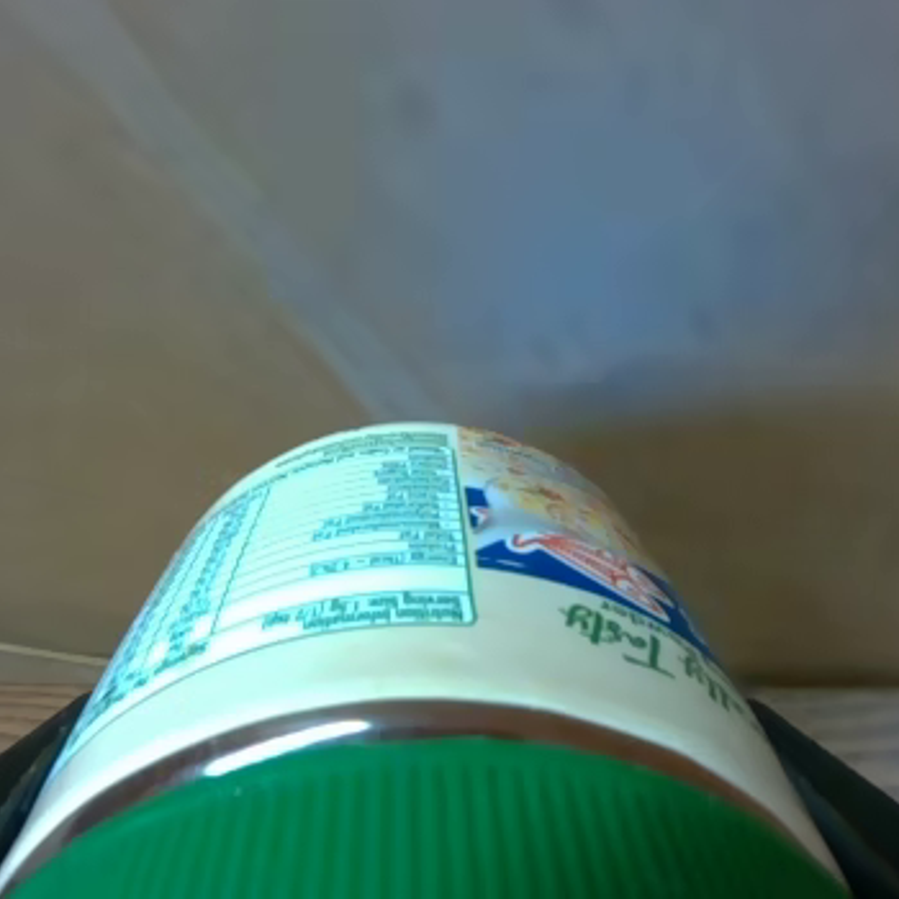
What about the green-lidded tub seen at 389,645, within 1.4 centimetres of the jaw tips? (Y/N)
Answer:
N.
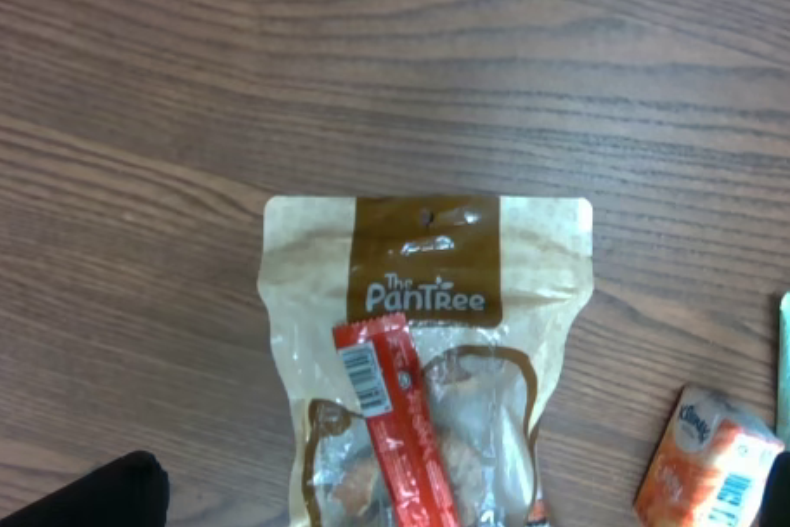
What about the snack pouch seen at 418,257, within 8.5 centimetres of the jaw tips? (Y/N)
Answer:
N.
